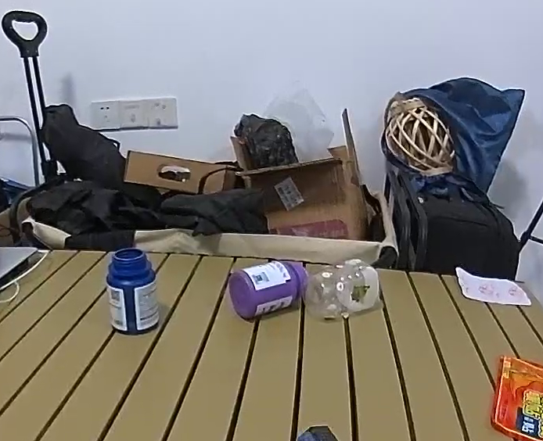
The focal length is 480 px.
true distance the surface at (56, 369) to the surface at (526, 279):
140.9 centimetres
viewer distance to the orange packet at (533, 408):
45.3 centimetres
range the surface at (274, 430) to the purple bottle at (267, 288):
21.5 centimetres
